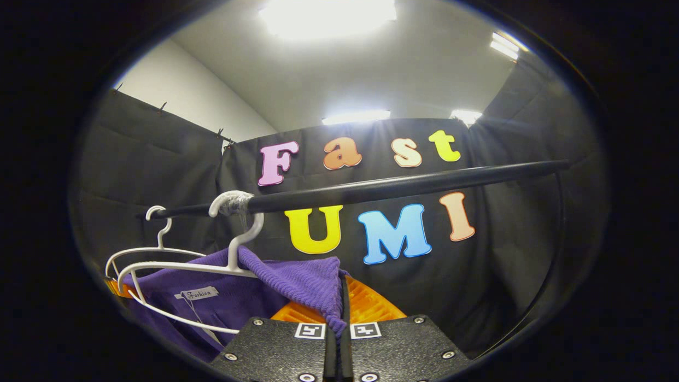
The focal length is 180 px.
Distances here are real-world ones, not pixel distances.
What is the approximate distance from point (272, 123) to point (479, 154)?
3.343 meters

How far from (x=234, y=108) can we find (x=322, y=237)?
2.292 meters

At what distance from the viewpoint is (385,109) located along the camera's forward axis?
292.8cm

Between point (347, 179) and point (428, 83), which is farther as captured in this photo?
point (428, 83)

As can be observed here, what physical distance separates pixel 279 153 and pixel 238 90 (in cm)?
192.6

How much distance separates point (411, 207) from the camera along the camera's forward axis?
930mm

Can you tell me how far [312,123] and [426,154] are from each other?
9.120 feet

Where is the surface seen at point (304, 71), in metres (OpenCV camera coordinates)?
(-0.470, -1.879, 1.863)

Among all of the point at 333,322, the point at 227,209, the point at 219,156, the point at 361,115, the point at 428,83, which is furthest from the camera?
the point at 361,115

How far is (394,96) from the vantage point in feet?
8.363

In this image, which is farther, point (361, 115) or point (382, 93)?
point (361, 115)

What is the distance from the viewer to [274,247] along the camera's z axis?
3.086ft

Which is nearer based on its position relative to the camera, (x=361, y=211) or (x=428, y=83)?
(x=361, y=211)

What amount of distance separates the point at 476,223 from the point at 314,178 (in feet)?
3.568

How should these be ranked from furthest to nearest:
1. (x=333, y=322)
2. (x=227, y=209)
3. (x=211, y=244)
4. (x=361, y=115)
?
(x=361, y=115) > (x=211, y=244) > (x=227, y=209) > (x=333, y=322)

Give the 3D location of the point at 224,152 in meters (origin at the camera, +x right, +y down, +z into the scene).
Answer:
(-0.994, -0.389, 1.256)

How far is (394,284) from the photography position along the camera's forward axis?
2.537 feet

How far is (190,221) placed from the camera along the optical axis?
804mm

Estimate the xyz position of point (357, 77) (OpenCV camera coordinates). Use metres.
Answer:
(0.277, -1.913, 2.104)

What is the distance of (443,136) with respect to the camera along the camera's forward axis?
44.08 inches

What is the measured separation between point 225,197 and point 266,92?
9.225ft

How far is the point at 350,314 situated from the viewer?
71mm

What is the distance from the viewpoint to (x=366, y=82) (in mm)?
2211
